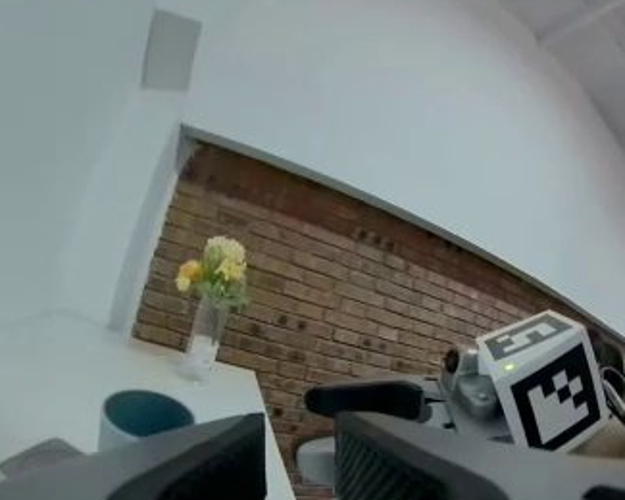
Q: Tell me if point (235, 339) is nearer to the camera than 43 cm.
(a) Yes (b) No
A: b
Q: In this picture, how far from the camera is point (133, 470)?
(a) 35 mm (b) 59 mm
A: b
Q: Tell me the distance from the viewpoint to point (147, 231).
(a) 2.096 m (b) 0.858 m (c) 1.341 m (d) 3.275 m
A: b
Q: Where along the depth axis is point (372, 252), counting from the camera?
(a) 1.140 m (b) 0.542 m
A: a
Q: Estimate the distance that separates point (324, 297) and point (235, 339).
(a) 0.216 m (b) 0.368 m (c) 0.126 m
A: b
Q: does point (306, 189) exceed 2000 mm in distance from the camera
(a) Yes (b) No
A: b
